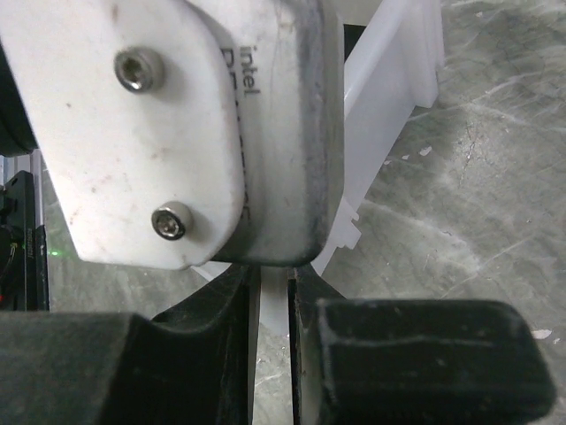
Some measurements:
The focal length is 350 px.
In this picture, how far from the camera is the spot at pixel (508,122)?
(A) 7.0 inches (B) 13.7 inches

A

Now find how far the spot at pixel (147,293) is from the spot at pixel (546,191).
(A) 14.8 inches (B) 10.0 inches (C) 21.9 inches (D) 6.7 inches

B

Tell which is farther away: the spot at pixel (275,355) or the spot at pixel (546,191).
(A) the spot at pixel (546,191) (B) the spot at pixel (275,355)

B

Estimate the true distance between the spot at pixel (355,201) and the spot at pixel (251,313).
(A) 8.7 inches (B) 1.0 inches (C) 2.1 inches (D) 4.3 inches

D

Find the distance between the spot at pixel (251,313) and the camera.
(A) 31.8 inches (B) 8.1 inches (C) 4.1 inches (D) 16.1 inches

C

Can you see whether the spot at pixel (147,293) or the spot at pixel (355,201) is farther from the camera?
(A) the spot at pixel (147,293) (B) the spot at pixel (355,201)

A

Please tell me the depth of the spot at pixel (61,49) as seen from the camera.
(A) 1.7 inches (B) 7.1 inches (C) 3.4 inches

A

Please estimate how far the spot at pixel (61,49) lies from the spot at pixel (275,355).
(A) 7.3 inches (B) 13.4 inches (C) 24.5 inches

A

